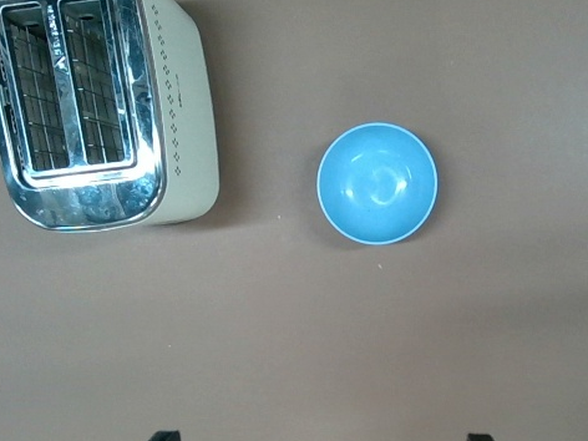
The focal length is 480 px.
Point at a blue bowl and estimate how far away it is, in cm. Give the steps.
Location: (376, 176)
Edges: (376, 123), (376, 243)
Size in the image = 243 - 123 = 120 px
Real size ≈ 13.5 cm
Distance from the camera = focal length × real size / size in the image = 480 × 13.5 / 120 = 54.0 cm
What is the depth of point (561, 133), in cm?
57.5
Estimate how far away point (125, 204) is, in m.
0.438
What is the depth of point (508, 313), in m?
0.609
